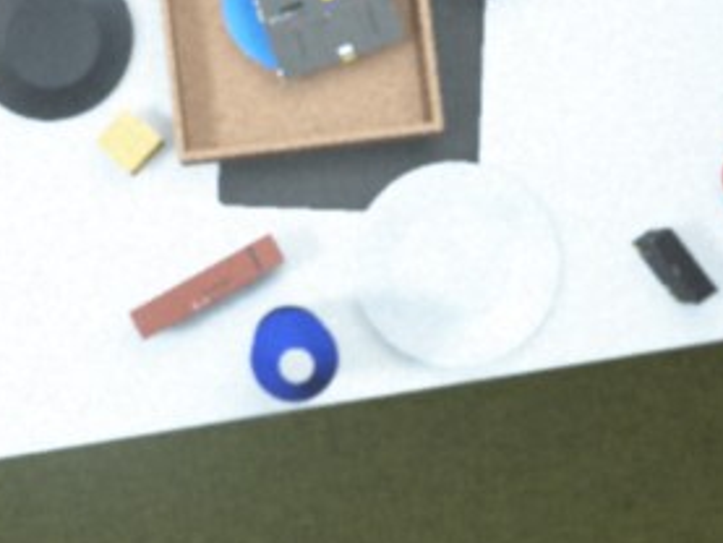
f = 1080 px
how far away is the plate at (455, 264) from the camera in this shot
Tell me briefly.

Estimated at 1.3m.

What's the depth to the bottle at (293, 353)? Answer in a sentence.

The camera is 1.0m from the bottle at (293, 353).

Estimate how far from the lens pixel (212, 144) is. Answer in a sentence.

The camera is 1.3m from pixel (212, 144).

camera distance: pixel (317, 418) less than pixel (371, 40)?

Nope

I need to know which of pixel (387, 335) and pixel (319, 372) is farther from the camera. Answer in a sentence.

My answer is pixel (387, 335).

